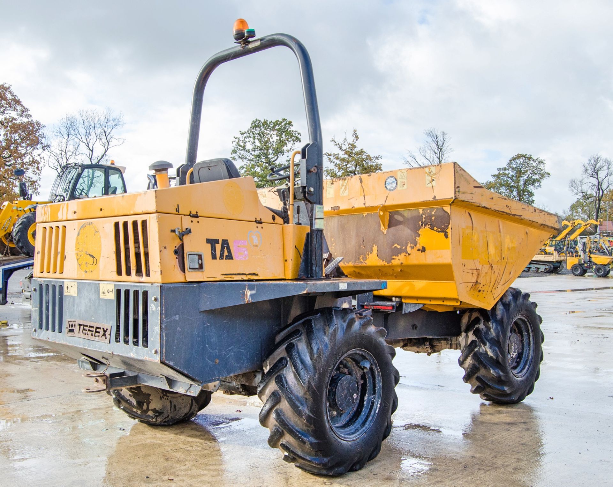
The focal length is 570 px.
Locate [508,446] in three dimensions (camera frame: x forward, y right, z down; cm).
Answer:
(445, 158, 159)

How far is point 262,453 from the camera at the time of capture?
4258 millimetres

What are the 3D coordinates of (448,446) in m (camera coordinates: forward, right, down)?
(4.41, 1.10, 1.58)

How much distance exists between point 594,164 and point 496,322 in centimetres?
6218

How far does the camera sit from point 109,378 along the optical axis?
3660 millimetres

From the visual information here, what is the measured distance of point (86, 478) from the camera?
376 cm

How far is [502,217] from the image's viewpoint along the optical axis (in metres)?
5.63

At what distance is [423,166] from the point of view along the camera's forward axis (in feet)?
16.3

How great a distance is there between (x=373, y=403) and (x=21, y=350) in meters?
6.44

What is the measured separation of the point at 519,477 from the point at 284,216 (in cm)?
239

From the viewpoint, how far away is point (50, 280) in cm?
397

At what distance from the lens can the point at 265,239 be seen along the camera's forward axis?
384cm

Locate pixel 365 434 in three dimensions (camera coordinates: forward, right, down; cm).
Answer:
(398, 41, 134)

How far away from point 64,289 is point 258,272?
1334 millimetres

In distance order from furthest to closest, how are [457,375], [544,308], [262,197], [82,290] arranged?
[544,308], [457,375], [262,197], [82,290]

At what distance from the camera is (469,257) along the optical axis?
5.12 meters

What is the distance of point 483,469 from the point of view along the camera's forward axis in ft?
12.8

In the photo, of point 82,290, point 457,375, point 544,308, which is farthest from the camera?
point 544,308

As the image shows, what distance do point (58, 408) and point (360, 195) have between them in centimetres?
353

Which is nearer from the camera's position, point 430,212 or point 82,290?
point 82,290

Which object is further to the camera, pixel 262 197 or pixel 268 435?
pixel 262 197

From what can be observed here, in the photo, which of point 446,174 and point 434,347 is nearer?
point 446,174

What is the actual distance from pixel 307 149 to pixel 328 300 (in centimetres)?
114
